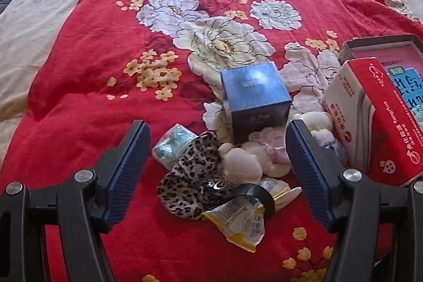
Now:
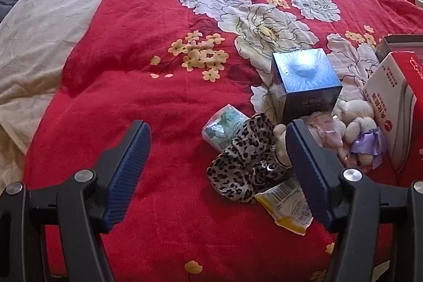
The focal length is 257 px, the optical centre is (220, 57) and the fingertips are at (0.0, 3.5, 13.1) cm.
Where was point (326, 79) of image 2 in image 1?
[274, 94]
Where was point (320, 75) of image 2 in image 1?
[269, 90]
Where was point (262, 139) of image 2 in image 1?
[210, 158]
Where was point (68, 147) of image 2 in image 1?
[33, 169]
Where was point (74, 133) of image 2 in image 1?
[39, 155]
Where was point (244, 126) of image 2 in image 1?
[190, 145]
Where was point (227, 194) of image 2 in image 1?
[176, 212]
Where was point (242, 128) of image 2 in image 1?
[188, 148]
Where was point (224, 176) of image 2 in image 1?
[173, 195]
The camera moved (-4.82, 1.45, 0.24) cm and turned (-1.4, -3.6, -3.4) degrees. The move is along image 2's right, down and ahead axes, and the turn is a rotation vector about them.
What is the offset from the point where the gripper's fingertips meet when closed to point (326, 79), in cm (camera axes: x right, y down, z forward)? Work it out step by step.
Match in image 1: (274, 94)
Lens distortion: too large to triangulate
Estimated depth ≈ 29.3 cm
Right of the camera ≈ 12.9 cm
Down from the camera ≈ 2.6 cm
From the fingertips = (right, down, depth) - fingertips = (12.9, 2.6, 29.3) - (0.0, 3.5, 13.1) = (12.9, -0.9, 16.2) cm
Between the fingers? no
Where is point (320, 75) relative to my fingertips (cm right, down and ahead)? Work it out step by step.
Match in image 1: (269, 90)
Lens distortion: too large to triangulate
Estimated depth ≈ 29.7 cm
Right of the camera ≈ 12.3 cm
Down from the camera ≈ 2.2 cm
From the fingertips = (right, down, depth) - fingertips = (12.3, 2.2, 29.7) - (0.0, 3.5, 13.1) = (12.3, -1.3, 16.6) cm
Between the fingers? no
